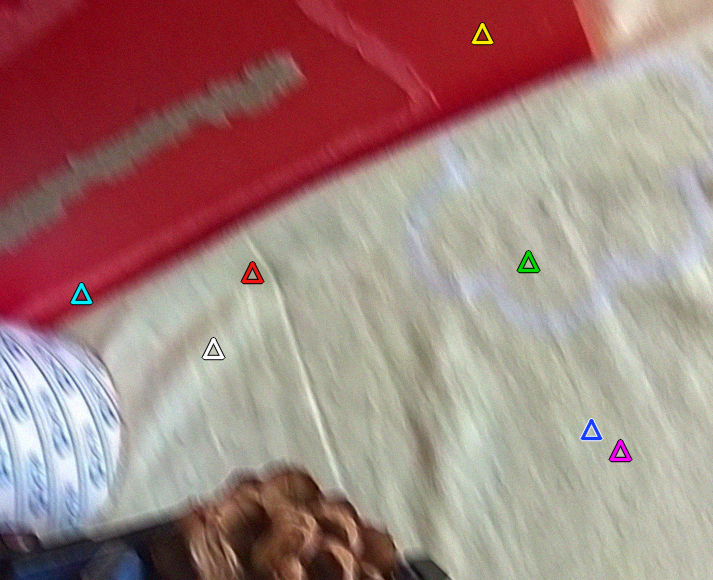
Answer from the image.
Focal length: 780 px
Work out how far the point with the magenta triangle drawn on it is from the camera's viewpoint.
18.2 centimeters
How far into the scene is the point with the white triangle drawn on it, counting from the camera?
23.9 centimeters
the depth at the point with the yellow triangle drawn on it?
18.7 centimeters
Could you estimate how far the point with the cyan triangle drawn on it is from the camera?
25.6 centimeters
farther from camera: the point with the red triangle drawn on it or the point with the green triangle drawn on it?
The point with the red triangle drawn on it
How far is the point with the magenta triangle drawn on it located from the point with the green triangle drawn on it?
5.4 centimeters
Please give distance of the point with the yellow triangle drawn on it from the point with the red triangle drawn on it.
9.9 centimeters
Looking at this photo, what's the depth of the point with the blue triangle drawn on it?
18.6 centimeters
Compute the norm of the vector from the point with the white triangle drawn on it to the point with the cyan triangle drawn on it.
5.4 centimeters
